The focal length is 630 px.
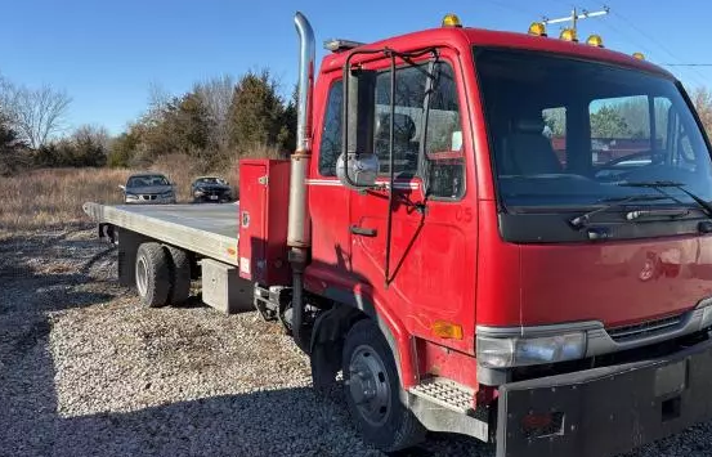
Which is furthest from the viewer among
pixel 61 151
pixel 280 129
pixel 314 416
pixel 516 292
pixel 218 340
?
pixel 61 151

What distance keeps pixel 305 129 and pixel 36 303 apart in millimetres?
5782

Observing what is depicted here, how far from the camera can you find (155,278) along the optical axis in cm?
733

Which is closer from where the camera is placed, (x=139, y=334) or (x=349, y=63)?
(x=349, y=63)

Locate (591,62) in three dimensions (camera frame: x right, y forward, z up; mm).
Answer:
(1306, 3507, 920)

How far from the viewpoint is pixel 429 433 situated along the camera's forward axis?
3983mm

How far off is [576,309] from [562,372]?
0.36 meters

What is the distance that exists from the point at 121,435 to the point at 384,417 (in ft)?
5.92

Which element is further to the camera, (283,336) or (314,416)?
(283,336)

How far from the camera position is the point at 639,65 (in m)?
3.78

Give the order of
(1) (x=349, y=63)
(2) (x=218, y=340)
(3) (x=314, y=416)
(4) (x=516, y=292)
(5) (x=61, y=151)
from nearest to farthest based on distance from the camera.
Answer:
(4) (x=516, y=292) < (1) (x=349, y=63) < (3) (x=314, y=416) < (2) (x=218, y=340) < (5) (x=61, y=151)

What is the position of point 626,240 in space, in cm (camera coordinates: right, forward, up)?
(130, 303, -6)

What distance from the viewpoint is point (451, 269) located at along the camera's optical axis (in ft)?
10.1

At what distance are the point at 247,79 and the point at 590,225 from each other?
4056 cm

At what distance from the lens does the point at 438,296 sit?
3.16 meters

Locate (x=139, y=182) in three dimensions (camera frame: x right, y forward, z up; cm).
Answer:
(-833, 2453, 178)

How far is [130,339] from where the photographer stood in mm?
6416

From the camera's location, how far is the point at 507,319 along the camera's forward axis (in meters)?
2.86

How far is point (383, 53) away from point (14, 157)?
41.0 meters

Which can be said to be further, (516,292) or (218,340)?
(218,340)

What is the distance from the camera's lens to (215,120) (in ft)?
145

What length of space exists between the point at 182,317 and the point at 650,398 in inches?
214

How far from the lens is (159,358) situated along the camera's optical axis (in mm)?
5824
